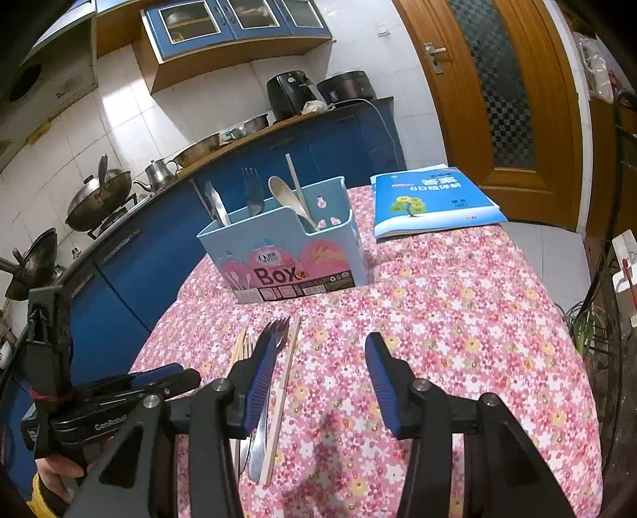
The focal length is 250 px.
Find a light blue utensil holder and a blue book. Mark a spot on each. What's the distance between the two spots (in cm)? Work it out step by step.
Light blue utensil holder: pixel (268, 256), depth ≈ 26.4 cm
Blue book: pixel (419, 200), depth ≈ 36.4 cm
Gap across the image ≈ 24.2 cm
Depth gap = 36.4 − 26.4 = 10.0 cm
Total distance = √(gap across the image² + depth gap²) = √(24.2² + 10.0²) = 26.2 cm
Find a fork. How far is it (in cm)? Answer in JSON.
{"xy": [255, 204], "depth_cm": 29.8}
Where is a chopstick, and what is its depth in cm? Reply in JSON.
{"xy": [270, 448], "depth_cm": 15.3}
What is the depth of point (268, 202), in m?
0.296
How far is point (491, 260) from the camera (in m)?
0.223
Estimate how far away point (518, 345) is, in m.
0.139
